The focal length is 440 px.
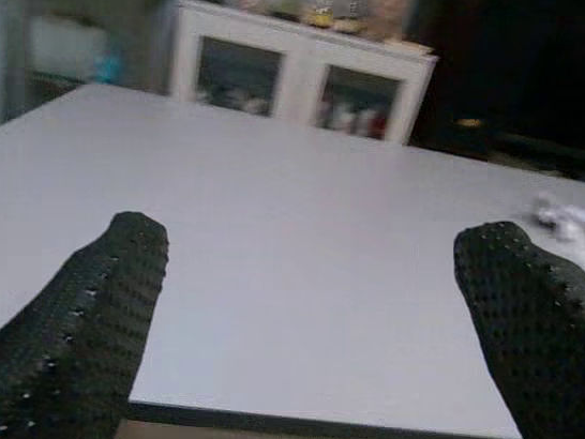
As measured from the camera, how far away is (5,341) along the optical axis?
6.2cm

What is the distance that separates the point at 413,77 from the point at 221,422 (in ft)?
3.69

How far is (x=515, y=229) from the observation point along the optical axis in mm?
91

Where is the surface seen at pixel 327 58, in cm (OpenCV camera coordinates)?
(9.2, -42.7, 113.1)

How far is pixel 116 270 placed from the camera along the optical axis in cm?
7.3

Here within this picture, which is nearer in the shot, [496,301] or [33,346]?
[33,346]

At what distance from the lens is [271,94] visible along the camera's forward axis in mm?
1166

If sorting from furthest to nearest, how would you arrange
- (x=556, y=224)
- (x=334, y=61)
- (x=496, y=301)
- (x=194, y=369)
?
(x=334, y=61) → (x=556, y=224) → (x=194, y=369) → (x=496, y=301)

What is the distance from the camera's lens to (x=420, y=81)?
3.900 feet

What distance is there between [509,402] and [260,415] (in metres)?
0.19

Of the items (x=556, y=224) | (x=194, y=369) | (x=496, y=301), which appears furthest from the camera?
(x=556, y=224)

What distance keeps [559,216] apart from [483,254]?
0.60 metres

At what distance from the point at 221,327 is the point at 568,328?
0.813 ft

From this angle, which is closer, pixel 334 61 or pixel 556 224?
pixel 556 224

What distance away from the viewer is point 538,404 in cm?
7.5

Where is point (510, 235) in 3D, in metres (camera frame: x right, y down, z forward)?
(0.044, 0.003, 0.089)

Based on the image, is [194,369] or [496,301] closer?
[496,301]

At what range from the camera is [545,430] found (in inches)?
2.85

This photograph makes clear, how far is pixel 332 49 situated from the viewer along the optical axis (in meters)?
1.12

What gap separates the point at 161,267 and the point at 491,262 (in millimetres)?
72

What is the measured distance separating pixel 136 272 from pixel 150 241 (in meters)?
0.01

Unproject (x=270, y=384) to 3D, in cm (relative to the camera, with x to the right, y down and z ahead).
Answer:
(-1.3, 9.7, 25.8)

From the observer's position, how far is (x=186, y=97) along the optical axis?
1.13 metres
